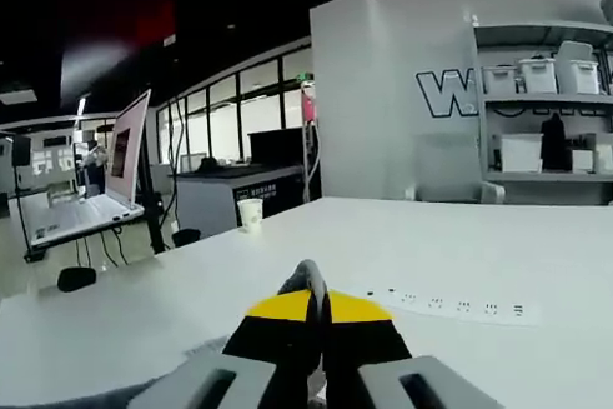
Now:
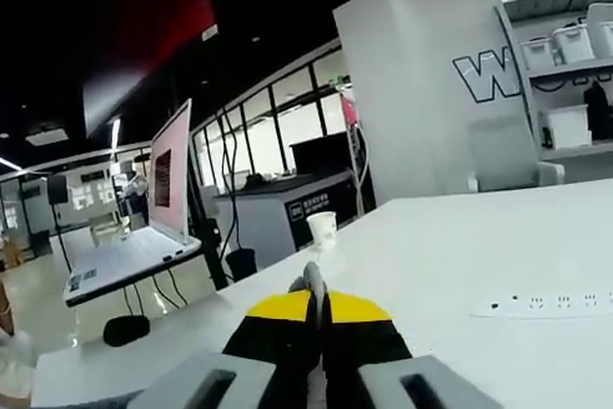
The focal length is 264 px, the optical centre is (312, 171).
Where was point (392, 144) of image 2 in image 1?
[344, 145]
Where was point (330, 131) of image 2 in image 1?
[288, 125]
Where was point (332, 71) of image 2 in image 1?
[300, 67]
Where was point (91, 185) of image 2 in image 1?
[52, 151]
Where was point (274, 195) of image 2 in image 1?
[223, 180]
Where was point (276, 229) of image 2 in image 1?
[222, 212]
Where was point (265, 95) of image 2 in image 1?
[232, 82]
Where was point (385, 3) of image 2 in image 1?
[362, 9]
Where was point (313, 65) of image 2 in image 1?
[283, 59]
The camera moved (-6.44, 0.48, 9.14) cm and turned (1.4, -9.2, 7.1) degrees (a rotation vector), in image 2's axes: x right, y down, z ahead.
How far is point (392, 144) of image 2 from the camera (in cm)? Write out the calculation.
Match in image 1: (344, 145)
Lens distortion: small
Without the rotation = (344, 145) rotated by (-1.4, 9.2, -7.1) degrees = (385, 144)
Parallax in x = 385 - 392 = -7 px, too small to triangulate
Depth ≈ 245.2 cm
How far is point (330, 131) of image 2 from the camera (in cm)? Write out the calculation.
Match in image 1: (288, 125)
Lens distortion: small
Without the rotation = (288, 125) rotated by (-1.4, 9.2, -7.1) degrees = (325, 132)
Parallax in x = 325 - 330 = -5 px, too small to triangulate
Depth ≈ 383.7 cm
